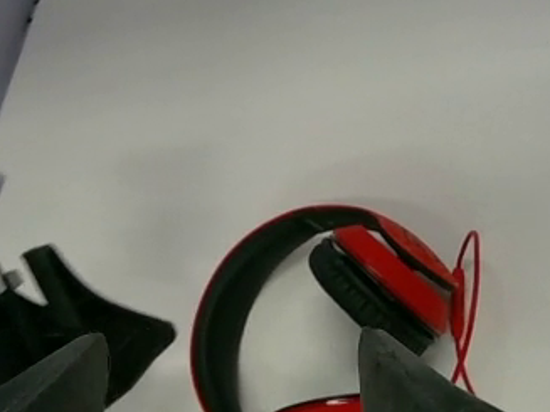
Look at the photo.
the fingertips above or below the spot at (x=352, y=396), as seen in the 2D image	Above.
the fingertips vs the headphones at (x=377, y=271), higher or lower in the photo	Lower.
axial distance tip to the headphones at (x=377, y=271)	13.9 centimeters.
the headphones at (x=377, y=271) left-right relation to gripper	Right.
